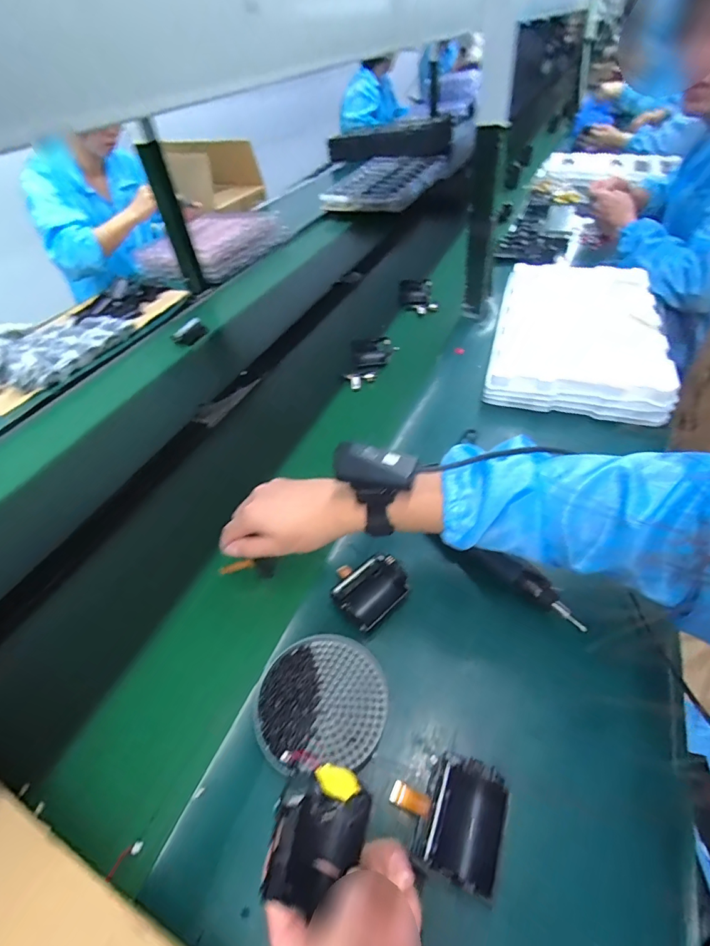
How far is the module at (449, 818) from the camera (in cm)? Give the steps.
Endpoints: (470, 758), (470, 893)
Real size ≈ 10.1 cm
Apparent size = 893 - 758 = 135 px
Focal length ≈ 430 px
Depth = focal length · real size / apparent size = 430 · 10.1 / 135 = 32.2 cm
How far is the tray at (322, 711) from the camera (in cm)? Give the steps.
Endpoints: (312, 636), (312, 770)
Real size ≈ 12.2 cm
Apparent size = 770 - 636 = 134 px
Depth = focal length · real size / apparent size = 430 · 12.2 / 134 = 39.1 cm
